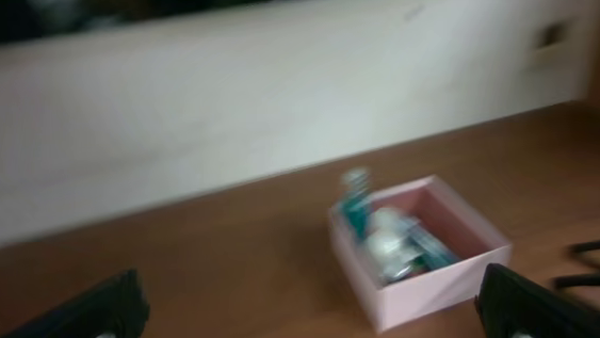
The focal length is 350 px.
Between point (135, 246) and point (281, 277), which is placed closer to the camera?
point (281, 277)

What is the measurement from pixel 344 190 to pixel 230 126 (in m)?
0.297

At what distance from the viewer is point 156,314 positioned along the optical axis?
567 millimetres

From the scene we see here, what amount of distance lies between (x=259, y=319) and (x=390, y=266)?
0.223m

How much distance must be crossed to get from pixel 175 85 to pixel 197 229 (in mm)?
301

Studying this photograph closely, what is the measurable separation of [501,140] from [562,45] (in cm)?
34.1

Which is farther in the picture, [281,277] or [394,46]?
[394,46]

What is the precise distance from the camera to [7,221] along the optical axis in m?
0.762

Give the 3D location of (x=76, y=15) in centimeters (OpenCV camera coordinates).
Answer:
(-40.8, -28.1, 63.9)

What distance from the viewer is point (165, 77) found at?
0.705 meters

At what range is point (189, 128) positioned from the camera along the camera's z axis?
2.518 ft

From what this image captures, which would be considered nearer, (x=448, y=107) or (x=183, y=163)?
(x=183, y=163)

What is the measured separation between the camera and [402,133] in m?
0.924

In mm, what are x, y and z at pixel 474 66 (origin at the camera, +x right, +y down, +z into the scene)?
(460, -269, 879)

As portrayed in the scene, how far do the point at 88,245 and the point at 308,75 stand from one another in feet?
1.933

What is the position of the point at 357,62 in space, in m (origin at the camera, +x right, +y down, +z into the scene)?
(0.134, -0.248, 0.793)

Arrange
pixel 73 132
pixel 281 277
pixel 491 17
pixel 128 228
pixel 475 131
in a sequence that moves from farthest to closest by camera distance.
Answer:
pixel 475 131 → pixel 491 17 → pixel 128 228 → pixel 73 132 → pixel 281 277

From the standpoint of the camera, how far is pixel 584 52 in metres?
0.955

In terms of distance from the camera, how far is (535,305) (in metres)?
0.070

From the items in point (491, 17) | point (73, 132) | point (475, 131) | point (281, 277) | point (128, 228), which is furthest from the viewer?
point (475, 131)

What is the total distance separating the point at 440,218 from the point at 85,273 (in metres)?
0.663

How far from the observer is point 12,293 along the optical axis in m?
0.648

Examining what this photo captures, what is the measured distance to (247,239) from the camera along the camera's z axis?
2.264 ft
